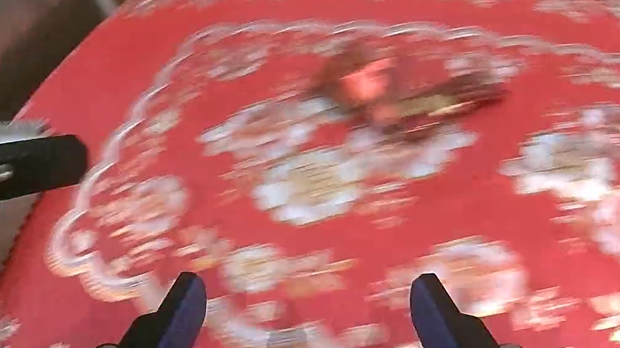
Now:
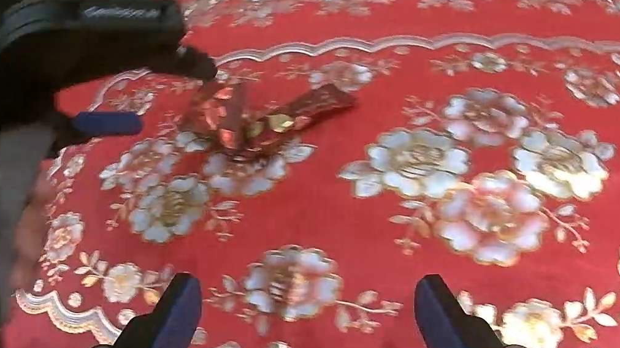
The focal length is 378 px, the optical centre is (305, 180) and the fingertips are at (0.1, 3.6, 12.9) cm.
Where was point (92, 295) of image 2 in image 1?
[213, 281]
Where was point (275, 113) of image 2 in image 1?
[426, 94]
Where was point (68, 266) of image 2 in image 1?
[169, 243]
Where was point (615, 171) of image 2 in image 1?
out of view
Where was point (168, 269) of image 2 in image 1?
[325, 255]
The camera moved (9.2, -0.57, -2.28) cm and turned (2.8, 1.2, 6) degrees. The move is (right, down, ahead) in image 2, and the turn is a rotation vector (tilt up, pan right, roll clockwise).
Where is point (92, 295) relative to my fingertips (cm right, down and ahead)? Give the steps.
In image 1: (213, 281)
Lens distortion: too large to triangulate
Estimated depth ≈ 21.5 cm
Right of the camera ≈ -14.2 cm
Down from the camera ≈ 7.7 cm
Offset = (right, down, depth) − fingertips = (-14.2, 7.7, 21.5) − (0.1, 3.6, 12.9) = (-14.3, 4.1, 8.6) cm
Between the fingers? no
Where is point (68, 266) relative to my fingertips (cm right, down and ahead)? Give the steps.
In image 1: (169, 243)
Lens distortion: too large to triangulate
Estimated depth ≈ 23.4 cm
Right of the camera ≈ -17.5 cm
Down from the camera ≈ 6.4 cm
Offset = (right, down, depth) − fingertips = (-17.5, 6.4, 23.4) − (0.1, 3.6, 12.9) = (-17.6, 2.8, 10.5) cm
Between the fingers? no
